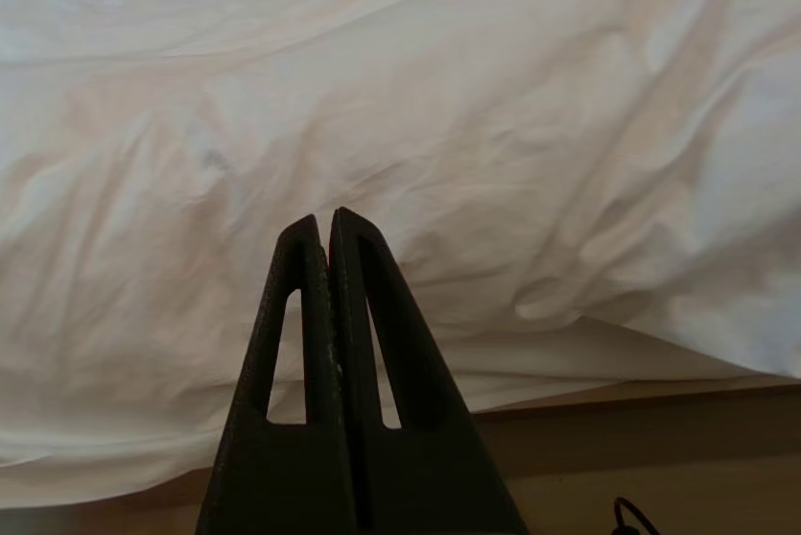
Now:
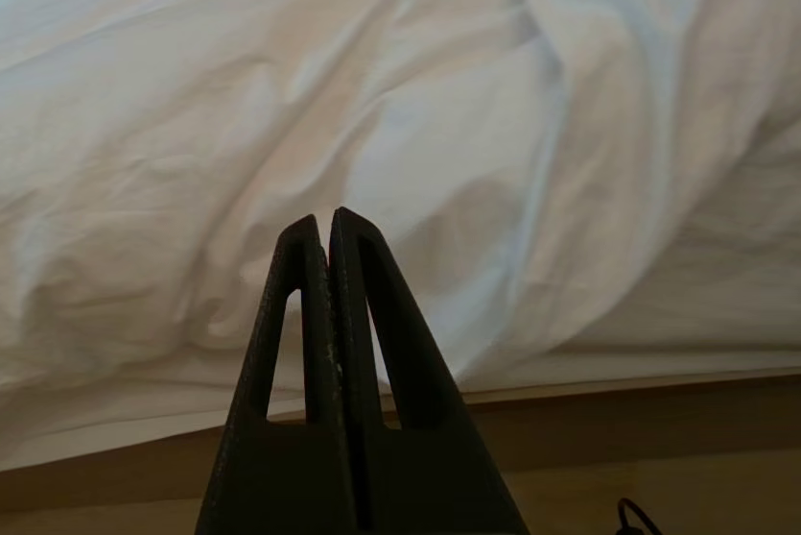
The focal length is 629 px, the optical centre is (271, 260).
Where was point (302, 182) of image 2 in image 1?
[664, 157]
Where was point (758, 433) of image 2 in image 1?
out of view
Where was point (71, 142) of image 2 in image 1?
[434, 112]
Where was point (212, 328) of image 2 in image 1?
[520, 310]
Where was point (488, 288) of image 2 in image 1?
out of view
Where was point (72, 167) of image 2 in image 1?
[438, 138]
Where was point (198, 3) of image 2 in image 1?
out of view
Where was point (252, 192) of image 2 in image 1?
[611, 166]
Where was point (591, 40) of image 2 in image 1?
out of view
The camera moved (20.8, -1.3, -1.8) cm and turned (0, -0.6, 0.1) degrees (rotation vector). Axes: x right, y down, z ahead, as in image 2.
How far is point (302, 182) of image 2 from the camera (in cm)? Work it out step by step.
Same point in image 1: (664, 157)
Lens distortion: small
Without the rotation = (664, 157) rotated by (0, 0.6, -0.1) degrees = (673, 156)
Disparity in x = 673 − 302 = 371 px
Pixels from centre = 673 − 271 = 402 px
Depth = (focal length × move right − pixels from centre × move ahead) / disparity = (629 × 20.8 − 402 × (-1.8)) / 371 = (13083.2 − (-723.6)) / 371 = 13806.8 / 371 = 37.2 cm
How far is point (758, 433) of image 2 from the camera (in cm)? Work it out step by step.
Same point in image 1: out of view, so can't triangulate
Depth ≈ 63.7 cm
